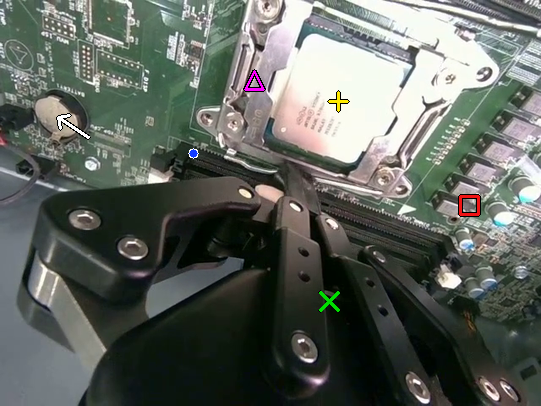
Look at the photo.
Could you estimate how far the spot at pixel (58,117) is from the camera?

Its depth is about 153 millimetres.

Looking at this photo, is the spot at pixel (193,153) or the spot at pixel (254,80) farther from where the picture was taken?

The spot at pixel (193,153) is farther.

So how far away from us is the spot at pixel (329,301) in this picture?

That's 92 millimetres.

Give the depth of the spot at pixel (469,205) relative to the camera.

Depth: 157 millimetres.

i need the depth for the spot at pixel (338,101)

The depth is 128 millimetres.

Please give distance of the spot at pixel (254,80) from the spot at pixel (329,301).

Around 87 millimetres.

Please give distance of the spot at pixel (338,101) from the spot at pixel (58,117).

Approximately 126 millimetres.

